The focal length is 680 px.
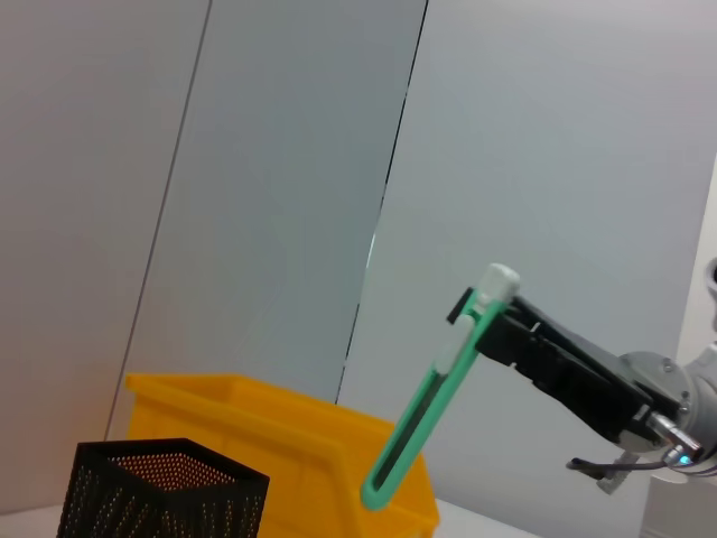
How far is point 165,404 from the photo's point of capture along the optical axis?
1.633ft

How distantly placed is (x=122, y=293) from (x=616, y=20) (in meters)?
0.727

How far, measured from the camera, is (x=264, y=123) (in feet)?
2.292

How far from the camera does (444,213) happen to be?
937 mm

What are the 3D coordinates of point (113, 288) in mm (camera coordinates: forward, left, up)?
(563, 195, -14)

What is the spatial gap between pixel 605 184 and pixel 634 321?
178 mm

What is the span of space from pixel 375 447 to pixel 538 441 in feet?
1.270

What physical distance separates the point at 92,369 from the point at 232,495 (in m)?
0.266

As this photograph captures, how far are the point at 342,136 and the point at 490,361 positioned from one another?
1.148ft

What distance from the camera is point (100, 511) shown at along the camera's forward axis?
0.332m

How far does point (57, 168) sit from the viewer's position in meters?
0.499

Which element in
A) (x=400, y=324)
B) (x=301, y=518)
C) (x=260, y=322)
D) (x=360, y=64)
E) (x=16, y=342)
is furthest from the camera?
(x=400, y=324)

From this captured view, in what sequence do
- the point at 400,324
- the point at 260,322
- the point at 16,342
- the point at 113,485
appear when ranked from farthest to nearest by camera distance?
the point at 400,324, the point at 260,322, the point at 16,342, the point at 113,485

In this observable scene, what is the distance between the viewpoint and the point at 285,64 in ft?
2.339

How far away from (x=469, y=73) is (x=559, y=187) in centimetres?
20.4

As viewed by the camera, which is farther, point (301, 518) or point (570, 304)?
point (570, 304)

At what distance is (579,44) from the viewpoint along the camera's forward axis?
3.010 feet

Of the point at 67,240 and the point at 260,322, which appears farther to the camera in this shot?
the point at 260,322

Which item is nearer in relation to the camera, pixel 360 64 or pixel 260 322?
pixel 260 322

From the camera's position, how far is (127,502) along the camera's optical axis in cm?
32.3

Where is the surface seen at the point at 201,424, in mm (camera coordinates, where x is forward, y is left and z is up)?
(483, 106, -107)

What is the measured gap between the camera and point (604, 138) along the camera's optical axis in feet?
2.929

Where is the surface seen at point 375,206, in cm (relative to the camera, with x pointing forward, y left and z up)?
(94.7, -3.4, 9.1)
